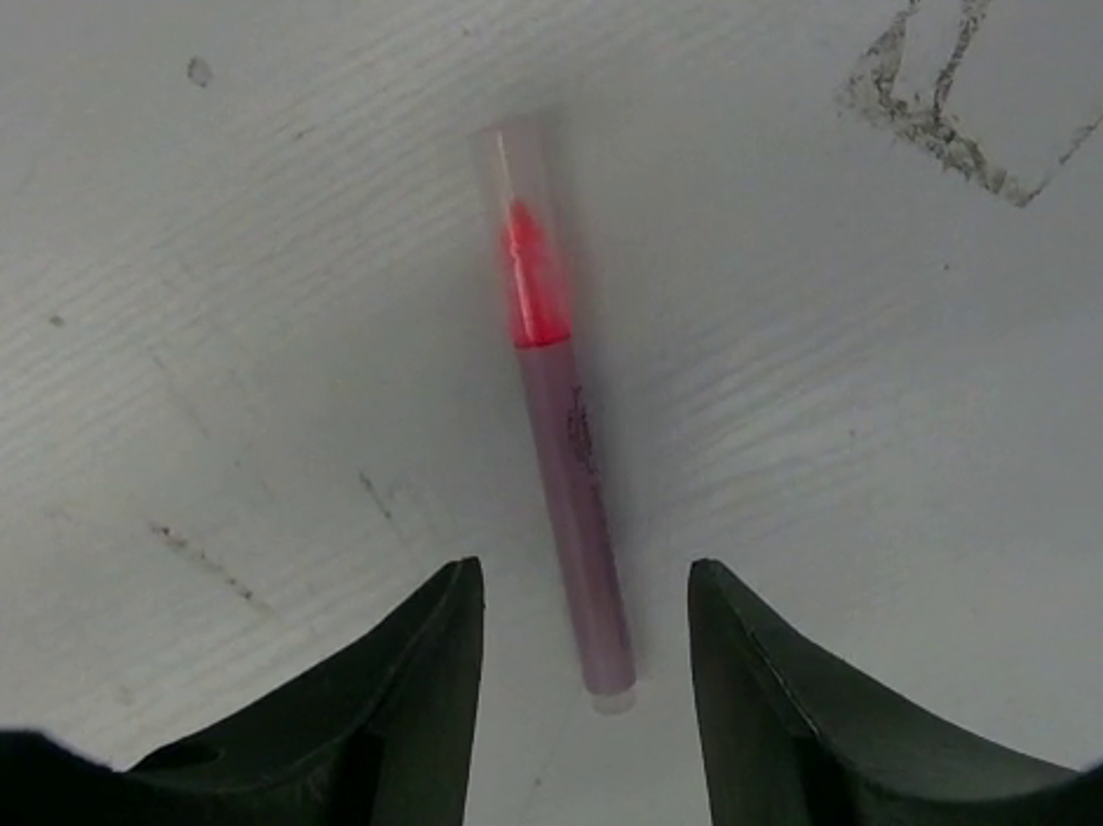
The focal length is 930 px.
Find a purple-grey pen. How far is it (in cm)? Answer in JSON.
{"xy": [512, 165], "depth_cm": 17.1}
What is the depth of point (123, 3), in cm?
16.0
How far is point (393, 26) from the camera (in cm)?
16.4
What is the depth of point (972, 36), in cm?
17.0
